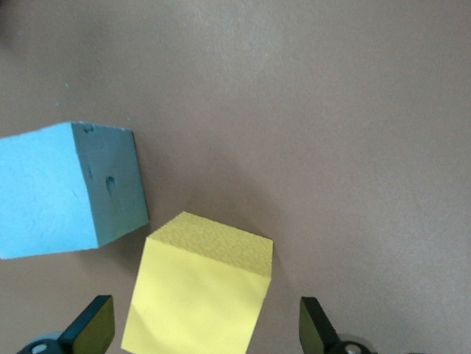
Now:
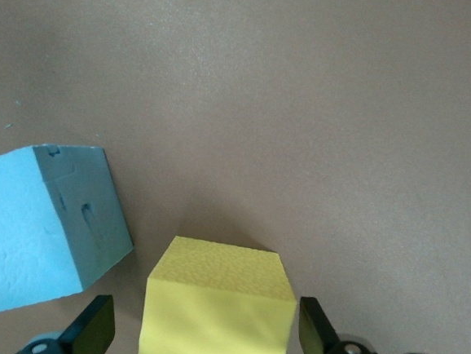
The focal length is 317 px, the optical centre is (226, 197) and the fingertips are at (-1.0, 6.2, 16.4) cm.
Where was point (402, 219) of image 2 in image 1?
[400, 225]
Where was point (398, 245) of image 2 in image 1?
[392, 250]
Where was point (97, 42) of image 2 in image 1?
[137, 37]
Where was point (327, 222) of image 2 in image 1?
[325, 219]
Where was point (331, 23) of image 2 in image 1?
[348, 33]
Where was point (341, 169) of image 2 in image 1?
[344, 171]
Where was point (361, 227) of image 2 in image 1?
[358, 229]
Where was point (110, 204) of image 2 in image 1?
[132, 180]
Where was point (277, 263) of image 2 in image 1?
[268, 247]
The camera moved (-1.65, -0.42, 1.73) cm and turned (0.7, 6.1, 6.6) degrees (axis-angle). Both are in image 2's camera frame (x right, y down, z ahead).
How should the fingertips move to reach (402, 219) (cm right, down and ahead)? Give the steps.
Match in image 1: (400, 225)
Lens distortion: small
Corrected for the turn = (400, 225) rotated by (-0.7, -6.1, -6.6) degrees = (361, 210)
Parallax in x = 361 - 402 = -41 px
Pixels from centre = 361 - 226 = 135 px
Depth = (focal length × move right - pixels from centre × move ahead) / parallax = (317 × (-1.65) - 135 × 1.73) / (-41) = (-523.05 - 233.55) / (-41) = -756.6 / (-41) = 18.5 cm
Right of the camera = (x - centre x) × depth / focal length = (402 - 226) × 18.5 / 317 = 10.3 cm
Down from the camera = (y - centre y) × depth / focal length = (219 - 197) × 18.5 / 317 = 1.3 cm
Offset = (right, down, depth) - fingertips = (10.3, 1.3, 18.5) - (-1.0, 6.2, 16.4) = (11.3, -4.9, 2.1) cm
Between the fingers? no
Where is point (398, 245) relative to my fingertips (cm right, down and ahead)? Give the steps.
Match in image 1: (392, 250)
Lens distortion: small
Corrected for the turn = (392, 250) rotated by (-0.7, -6.1, -6.6) degrees = (356, 235)
Parallax in x = 356 - 398 = -42 px
Pixels from centre = 356 - 226 = 130 px
Depth = (focal length × move right - pixels from centre × move ahead) / parallax = (317 × (-1.65) - 130 × 1.73) / (-42) = (-523.05 - 224.9) / (-42) = -747.95 / (-42) = 17.8 cm
Right of the camera = (x - centre x) × depth / focal length = (398 - 226) × 17.8 / 317 = 9.7 cm
Down from the camera = (y - centre y) × depth / focal length = (245 - 197) × 17.8 / 317 = 2.7 cm
Offset = (right, down, depth) - fingertips = (9.7, 2.7, 17.8) - (-1.0, 6.2, 16.4) = (10.7, -3.5, 1.4) cm
Between the fingers? no
